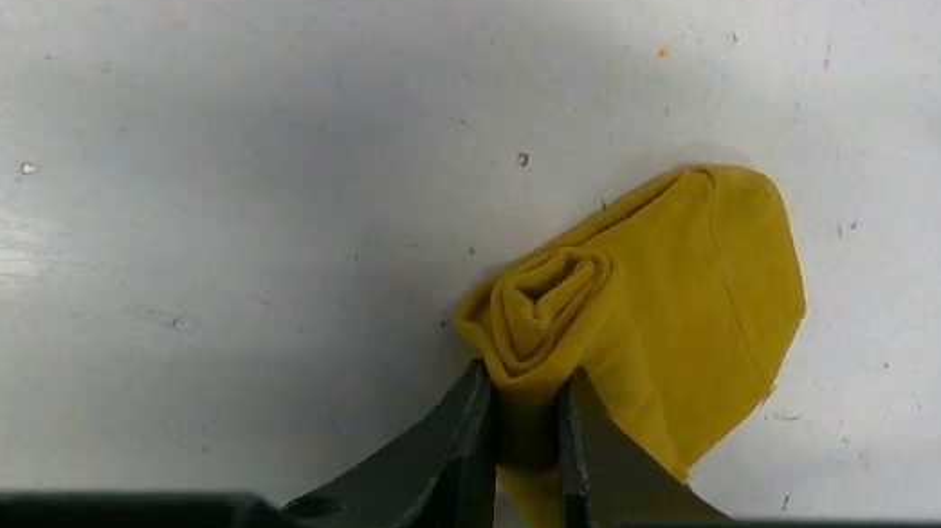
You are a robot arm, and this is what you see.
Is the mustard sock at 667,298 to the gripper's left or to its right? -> right
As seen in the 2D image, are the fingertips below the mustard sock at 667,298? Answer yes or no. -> Yes.
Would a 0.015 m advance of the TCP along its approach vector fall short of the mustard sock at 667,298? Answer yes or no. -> Yes.
